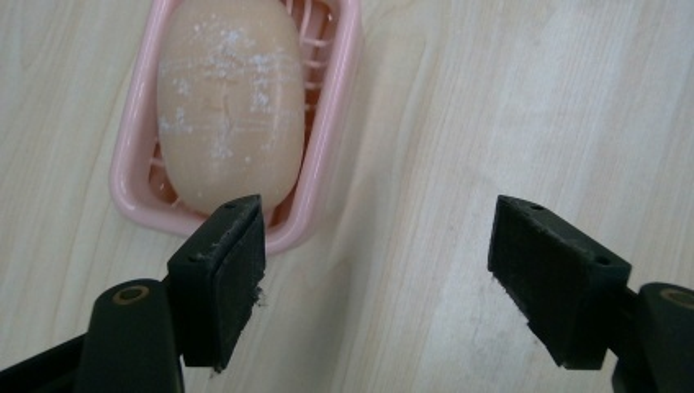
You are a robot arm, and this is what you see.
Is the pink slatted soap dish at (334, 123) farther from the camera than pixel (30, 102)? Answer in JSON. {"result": false}
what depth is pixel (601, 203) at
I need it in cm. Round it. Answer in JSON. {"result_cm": 17}
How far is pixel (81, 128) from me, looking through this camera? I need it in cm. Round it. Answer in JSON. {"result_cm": 18}
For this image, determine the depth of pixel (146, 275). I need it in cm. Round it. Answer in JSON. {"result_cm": 17}
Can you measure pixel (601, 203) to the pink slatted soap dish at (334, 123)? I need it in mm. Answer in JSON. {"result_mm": 133}
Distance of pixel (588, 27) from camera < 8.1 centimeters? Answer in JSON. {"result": false}
